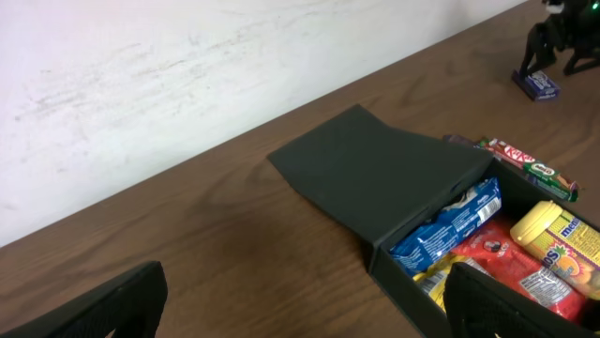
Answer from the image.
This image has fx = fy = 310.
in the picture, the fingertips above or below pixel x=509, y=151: below
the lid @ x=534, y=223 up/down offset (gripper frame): 12 centimetres down
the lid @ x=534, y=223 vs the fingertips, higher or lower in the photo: higher
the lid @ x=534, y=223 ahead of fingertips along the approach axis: 19 centimetres
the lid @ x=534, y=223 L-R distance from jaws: 24 centimetres to the right
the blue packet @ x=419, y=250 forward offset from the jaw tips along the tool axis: 20 centimetres
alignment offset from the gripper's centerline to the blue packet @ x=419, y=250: 13 centimetres to the right / 16 centimetres down
